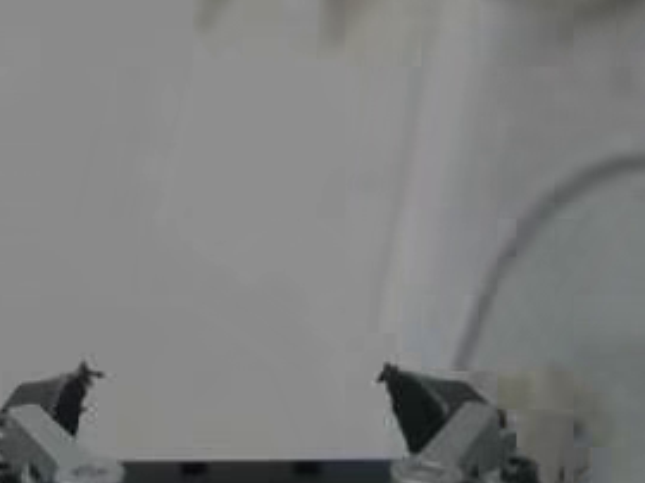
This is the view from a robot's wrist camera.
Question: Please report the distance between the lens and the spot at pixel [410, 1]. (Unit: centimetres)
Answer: 67.2 centimetres, roughly.

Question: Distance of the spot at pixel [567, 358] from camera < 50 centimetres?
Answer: Yes.

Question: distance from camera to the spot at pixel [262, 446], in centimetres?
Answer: The spot at pixel [262, 446] sits about 65.6 centimetres away.

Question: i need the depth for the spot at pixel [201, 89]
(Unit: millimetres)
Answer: I'd say 634 millimetres.

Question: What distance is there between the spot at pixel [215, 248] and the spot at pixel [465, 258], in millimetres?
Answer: Approximately 226 millimetres.

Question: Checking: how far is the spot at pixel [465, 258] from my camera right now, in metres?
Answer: The depth is 0.497 metres.

